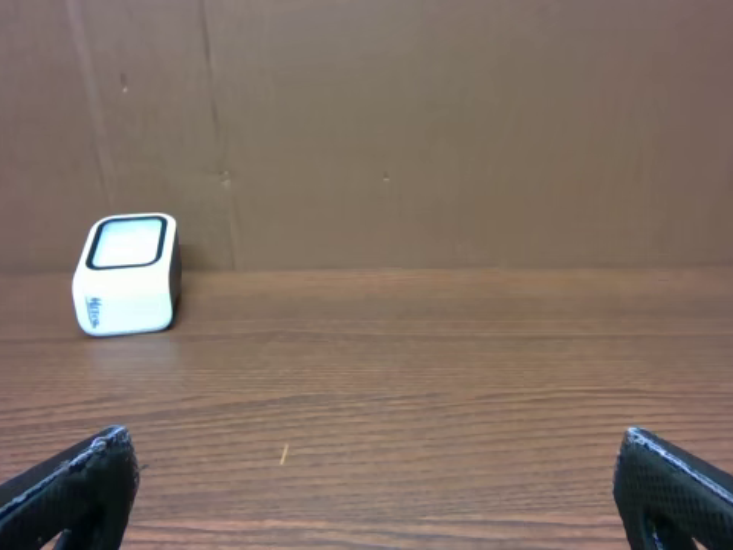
Question: Which is farther out, the surface at (252,25) or the surface at (332,448)?
Answer: surface at (252,25)

Question: How far into the scene is the surface at (216,370), counting from the camera, in centimetres? Number only.
Answer: 44.5

Question: How far is the surface at (509,301) from where the picture was taken, in centimetres? Number only.
Answer: 56.2

